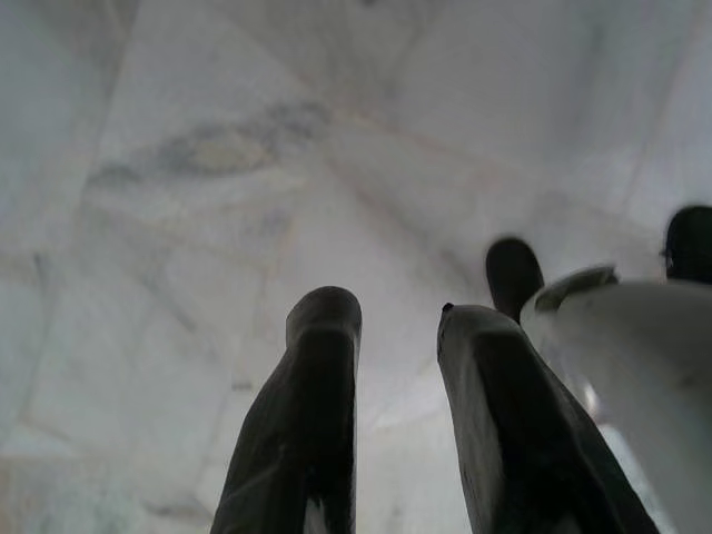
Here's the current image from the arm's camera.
what's the real distance the surface at (373, 167) to the surface at (514, 157)
Answer: Best guess: 194 mm.
Say the depth of the surface at (339, 136).
Answer: I'd say 639 mm.
Is it the case that the surface at (194, 477) is closer to the camera than the surface at (514, 157)? Reply YES or NO.
Answer: NO.
Looking at this photo, what's the depth of the surface at (287, 152)?
Answer: Around 649 mm.
Checking: how far is the surface at (303, 95) from the surface at (194, 477)?
Answer: My estimate is 617 mm.
Checking: how far is the surface at (303, 95) from my camera right now?
Answer: Close to 638 mm.
For this image, determine the depth of the surface at (433, 140).
Answer: Depth: 627 mm.
Say how far the surface at (433, 140) is from the surface at (287, 152).
Answer: Best guess: 206 mm.
